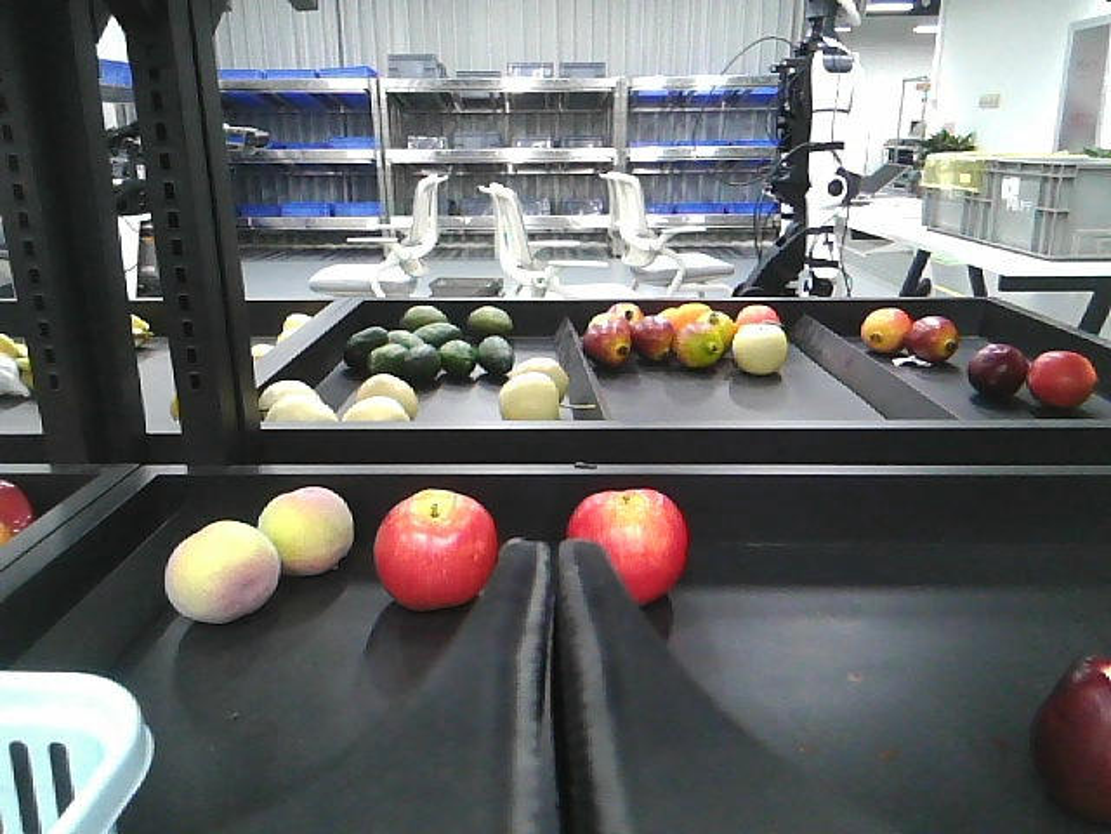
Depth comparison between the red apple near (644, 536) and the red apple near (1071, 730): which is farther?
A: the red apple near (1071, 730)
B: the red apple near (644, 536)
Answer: B
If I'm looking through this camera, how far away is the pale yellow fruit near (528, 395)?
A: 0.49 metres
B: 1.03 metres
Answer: B
